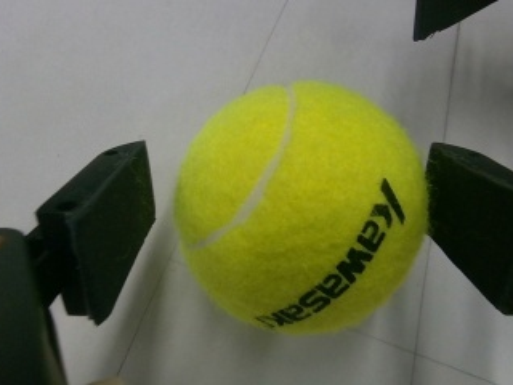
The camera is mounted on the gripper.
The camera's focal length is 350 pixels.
To grasp the tennis ball at 300,191, what opening width is needed in millimeters?
approximately 52mm
